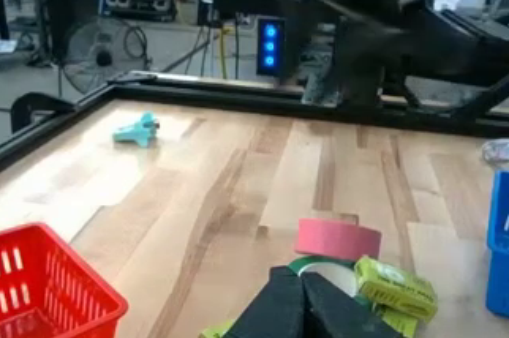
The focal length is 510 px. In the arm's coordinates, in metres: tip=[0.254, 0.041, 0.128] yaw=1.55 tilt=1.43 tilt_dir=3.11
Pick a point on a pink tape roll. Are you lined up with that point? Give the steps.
Pink tape roll: at (334, 239)
Going straight down, the gripper lands: below the image
Offset right in the image: about 0.051 m
Offset up in the image: about 0.206 m
Image right, in the arm's axes = (cos(yaw), sin(yaw)) = (cos(1.55), sin(1.55)) = (0.021, 1.000)
Image up, in the arm's axes = (-sin(yaw), cos(yaw)) = (-1.000, 0.021)
Move = offset right * image right + offset up * image up = 0.051 * (0.021, 1.000) + 0.206 * (-1.000, 0.021) = (-0.205, 0.055) m
New position = tip + move = (0.254, 0.041) + (-0.205, 0.055) = (0.049, 0.096) m
Distance to move = sqrt((-0.205)^2 + 0.055^2) = 0.212 m
Lined up (within 0.02 m)? 0.212 >= 0.02, so no
